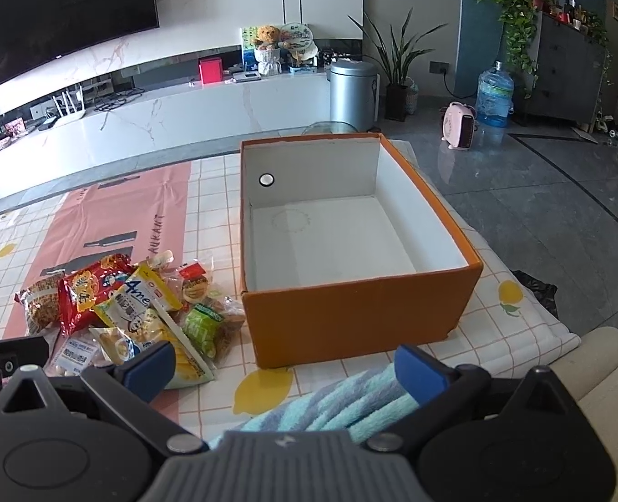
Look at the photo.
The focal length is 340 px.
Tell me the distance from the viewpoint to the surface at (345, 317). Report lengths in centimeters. 29.4 cm
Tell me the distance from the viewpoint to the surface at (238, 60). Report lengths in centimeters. 179.1 cm
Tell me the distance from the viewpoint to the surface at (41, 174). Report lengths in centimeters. 151.9 cm
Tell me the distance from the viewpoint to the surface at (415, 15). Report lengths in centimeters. 179.5 cm
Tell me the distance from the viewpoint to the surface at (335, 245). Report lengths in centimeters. 47.7 cm
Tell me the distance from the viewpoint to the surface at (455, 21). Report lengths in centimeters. 185.8 cm
